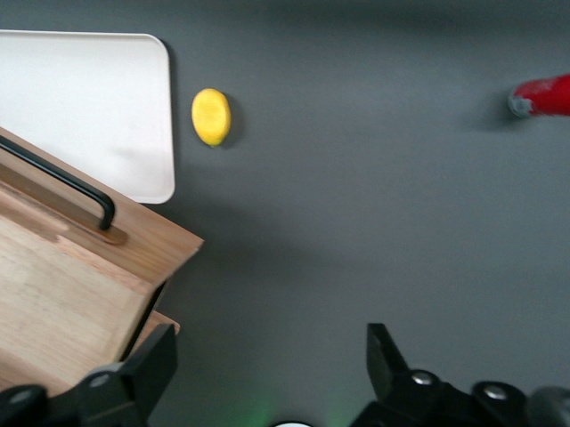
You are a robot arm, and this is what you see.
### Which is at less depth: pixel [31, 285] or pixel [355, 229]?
pixel [31, 285]

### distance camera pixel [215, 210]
0.599 m

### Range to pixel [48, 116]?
0.575 m

